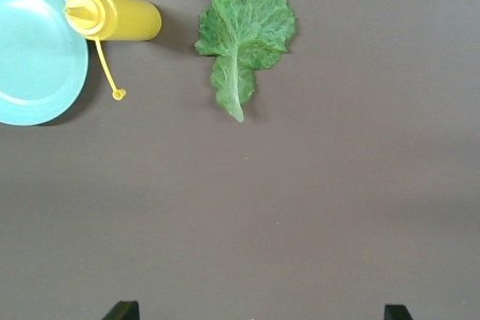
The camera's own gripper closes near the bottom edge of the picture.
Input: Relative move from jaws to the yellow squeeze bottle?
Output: To get to the yellow squeeze bottle: 16.5 centimeters left, 17.0 centimeters up and 24.1 centimeters forward.
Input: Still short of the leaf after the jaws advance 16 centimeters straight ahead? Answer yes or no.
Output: yes
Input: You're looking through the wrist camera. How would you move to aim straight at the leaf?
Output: Jog 3.9 centimeters left and 19.1 centimeters up.
